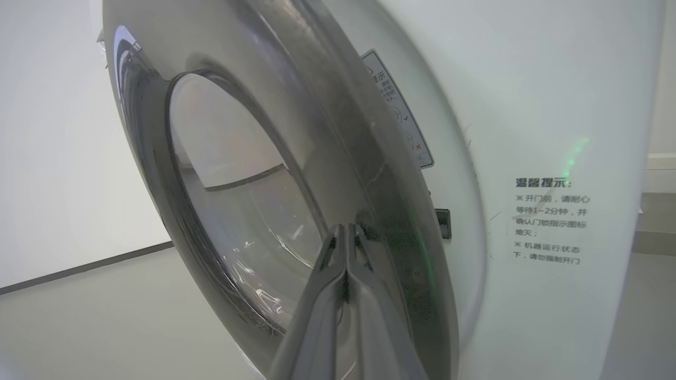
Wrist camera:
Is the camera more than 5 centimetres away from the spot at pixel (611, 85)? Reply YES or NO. YES.
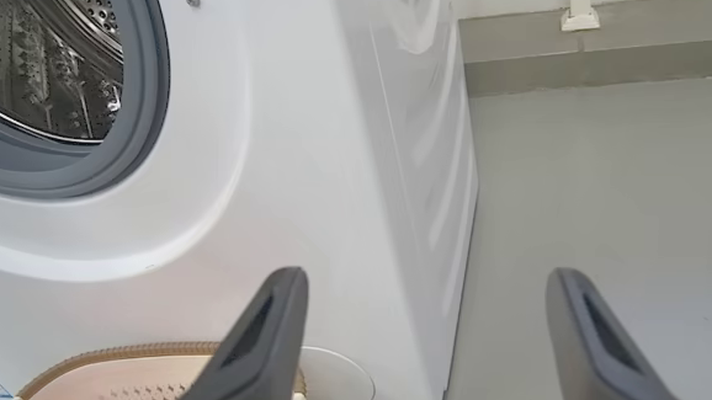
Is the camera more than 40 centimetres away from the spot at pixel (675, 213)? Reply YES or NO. YES.
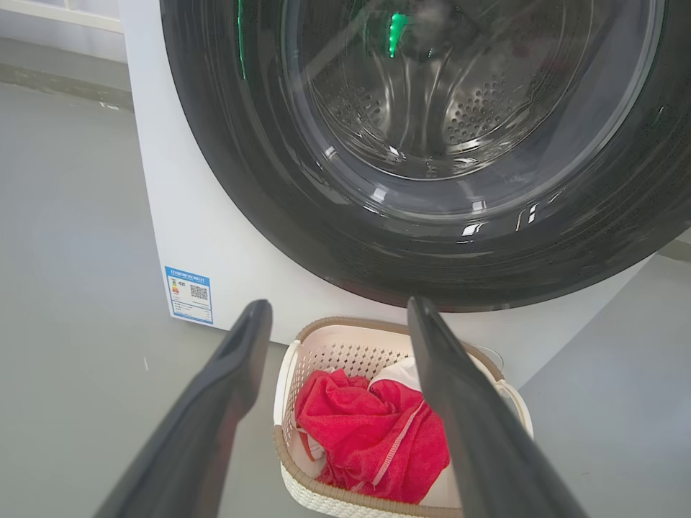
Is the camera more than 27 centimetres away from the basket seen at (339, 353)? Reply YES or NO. YES.
